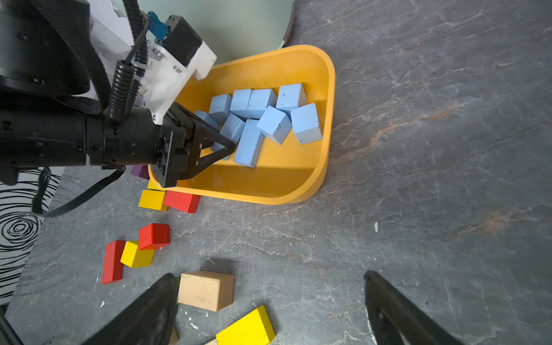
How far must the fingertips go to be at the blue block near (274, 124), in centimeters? Approx. 17.5 centimeters.
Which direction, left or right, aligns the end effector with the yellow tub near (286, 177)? Right.
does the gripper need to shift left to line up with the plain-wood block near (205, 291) Yes.
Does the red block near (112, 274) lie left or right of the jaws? Left.
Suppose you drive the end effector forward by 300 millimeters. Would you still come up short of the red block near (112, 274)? No.
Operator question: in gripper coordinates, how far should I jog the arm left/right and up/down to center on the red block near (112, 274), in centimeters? 25.8 centimeters left / 19.1 centimeters down.
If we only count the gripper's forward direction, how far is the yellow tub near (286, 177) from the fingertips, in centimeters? Approx. 15.0 centimeters.
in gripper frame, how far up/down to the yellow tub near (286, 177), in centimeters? 2.6 centimeters down.
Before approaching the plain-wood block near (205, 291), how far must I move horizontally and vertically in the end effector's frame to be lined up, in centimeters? 7.3 centimeters left / 12.1 centimeters down.
